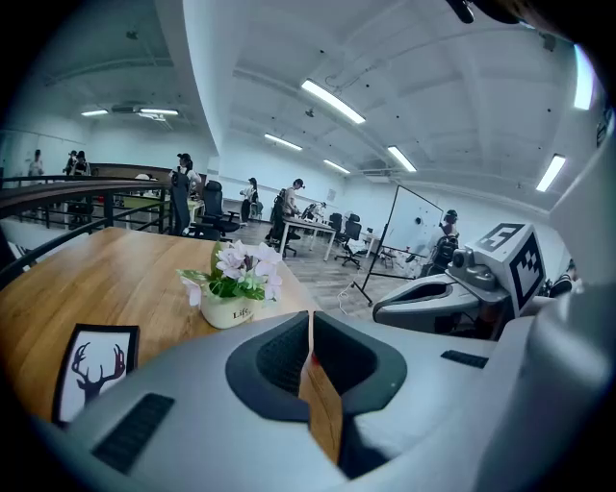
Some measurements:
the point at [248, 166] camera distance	15.3ft
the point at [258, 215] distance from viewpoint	17.9ft
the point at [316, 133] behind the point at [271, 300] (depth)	12.0ft
